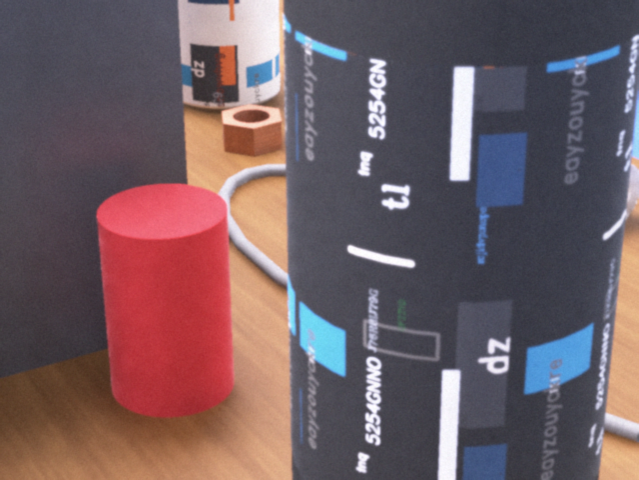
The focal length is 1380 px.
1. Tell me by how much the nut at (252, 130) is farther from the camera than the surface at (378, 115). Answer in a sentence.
Depth-wise, the nut at (252, 130) exceeds the surface at (378, 115) by 0.333 m.
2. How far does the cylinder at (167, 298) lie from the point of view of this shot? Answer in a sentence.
The range from the camera to the cylinder at (167, 298) is 0.404 m.
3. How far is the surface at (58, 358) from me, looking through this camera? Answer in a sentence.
Along the camera's viewing axis, the surface at (58, 358) is 0.451 m out.
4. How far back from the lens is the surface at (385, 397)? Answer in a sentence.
Seen from the camera, the surface at (385, 397) lies at a depth of 0.295 m.
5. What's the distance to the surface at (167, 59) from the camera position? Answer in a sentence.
The estimated depth of the surface at (167, 59) from the camera is 0.429 m.
